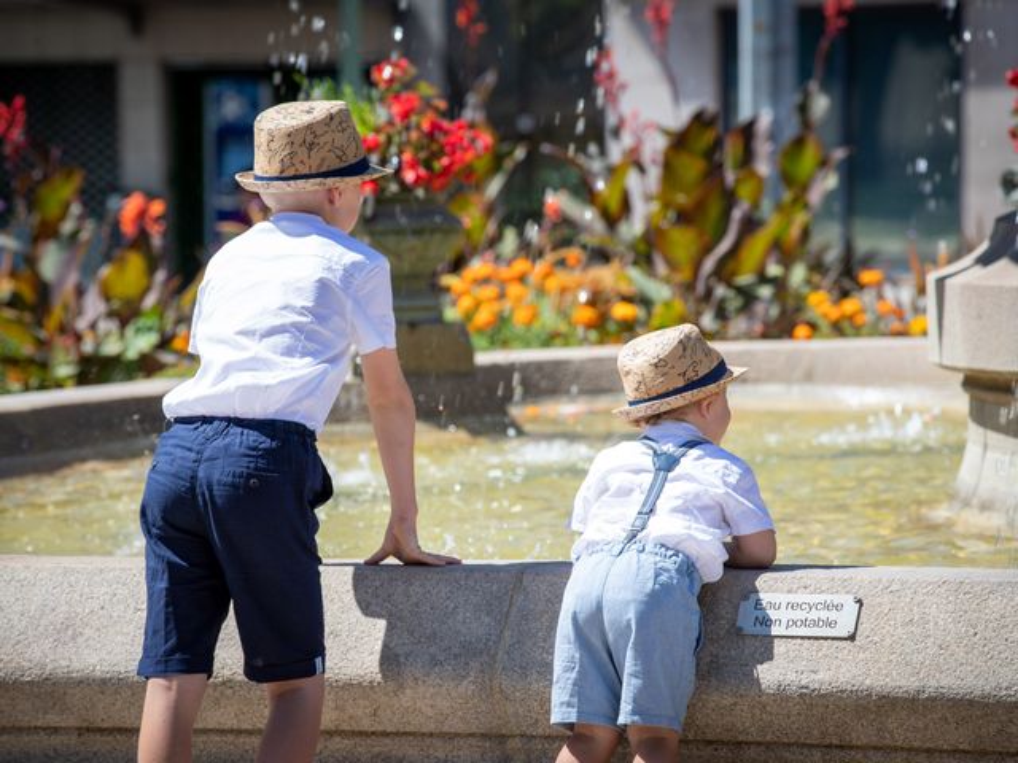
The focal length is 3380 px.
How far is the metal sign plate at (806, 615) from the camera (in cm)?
562.9
